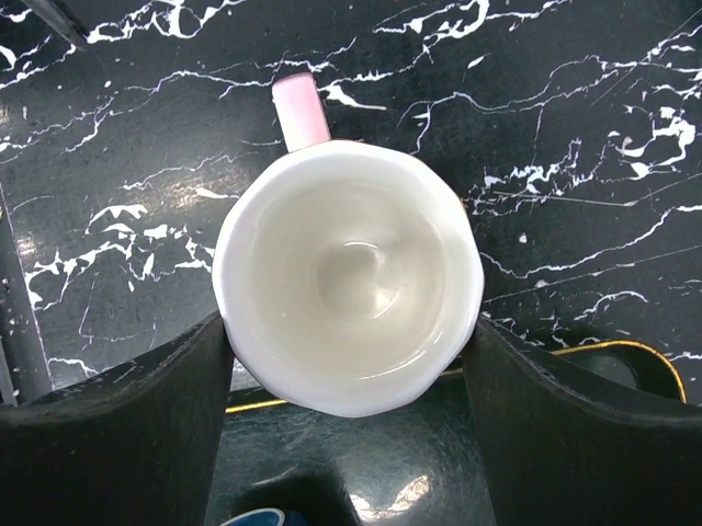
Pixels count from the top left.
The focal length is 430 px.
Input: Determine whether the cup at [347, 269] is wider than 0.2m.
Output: no
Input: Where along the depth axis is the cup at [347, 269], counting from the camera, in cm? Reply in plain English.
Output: Relative to the camera, the cup at [347, 269] sits at a depth of 15.9cm.
